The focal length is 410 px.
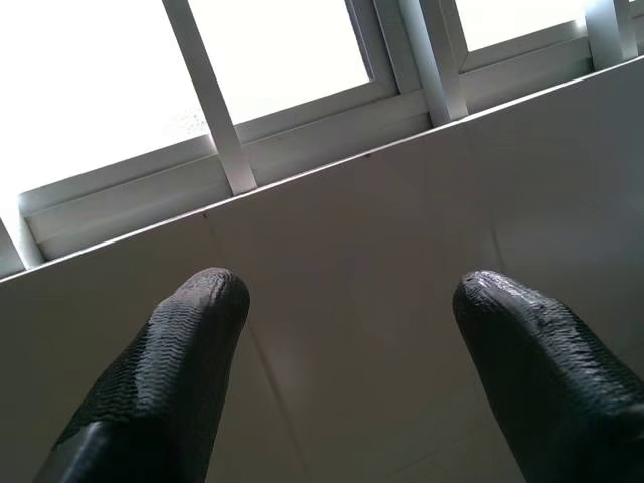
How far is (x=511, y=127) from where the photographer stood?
11.84 inches

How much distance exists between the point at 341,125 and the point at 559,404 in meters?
0.320

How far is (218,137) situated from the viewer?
30.7cm

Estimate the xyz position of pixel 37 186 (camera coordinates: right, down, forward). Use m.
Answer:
(-0.220, -0.041, 0.311)

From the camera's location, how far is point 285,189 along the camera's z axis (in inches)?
10.47

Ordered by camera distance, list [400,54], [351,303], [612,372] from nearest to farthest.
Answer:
[612,372], [351,303], [400,54]

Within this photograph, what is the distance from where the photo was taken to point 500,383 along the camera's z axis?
7.9cm

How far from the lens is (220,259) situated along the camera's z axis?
262 millimetres

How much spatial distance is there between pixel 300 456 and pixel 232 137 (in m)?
0.239

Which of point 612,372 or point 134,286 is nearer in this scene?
point 612,372

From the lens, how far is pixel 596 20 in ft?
1.292

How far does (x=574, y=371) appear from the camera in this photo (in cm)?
6.2

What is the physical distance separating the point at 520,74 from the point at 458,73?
89 mm

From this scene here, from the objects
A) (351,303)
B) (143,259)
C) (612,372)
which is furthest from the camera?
(351,303)

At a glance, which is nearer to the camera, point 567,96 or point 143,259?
point 143,259

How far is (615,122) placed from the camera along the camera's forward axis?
323mm

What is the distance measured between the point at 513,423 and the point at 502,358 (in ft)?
0.038

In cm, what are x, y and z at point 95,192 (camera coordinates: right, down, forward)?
(-18.1, -3.8, 32.0)

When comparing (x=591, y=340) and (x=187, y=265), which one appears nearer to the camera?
(x=591, y=340)

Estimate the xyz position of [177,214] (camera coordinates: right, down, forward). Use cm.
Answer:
(-12.0, -2.1, 33.2)

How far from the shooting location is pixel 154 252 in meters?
0.253

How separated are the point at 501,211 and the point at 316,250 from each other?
0.144 meters

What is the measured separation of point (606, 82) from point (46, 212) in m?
0.444
